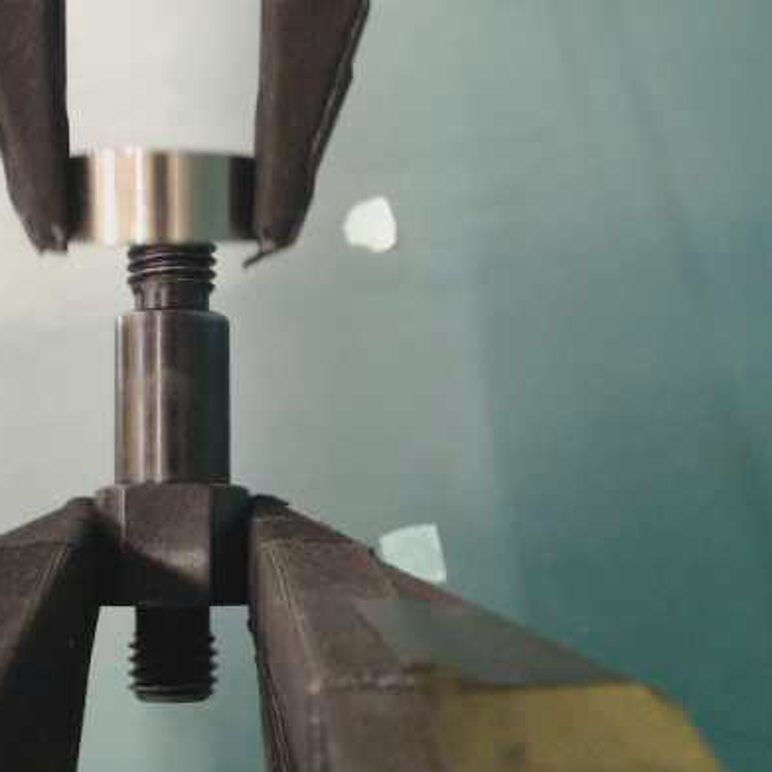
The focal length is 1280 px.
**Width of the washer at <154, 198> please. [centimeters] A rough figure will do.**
1 cm wide.

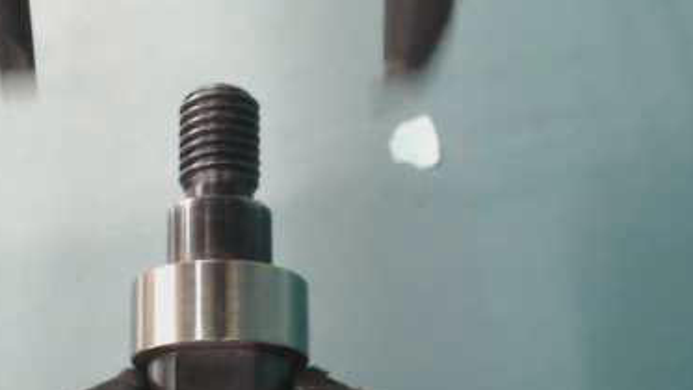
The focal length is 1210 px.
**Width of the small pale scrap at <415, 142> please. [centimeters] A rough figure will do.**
1 cm wide.

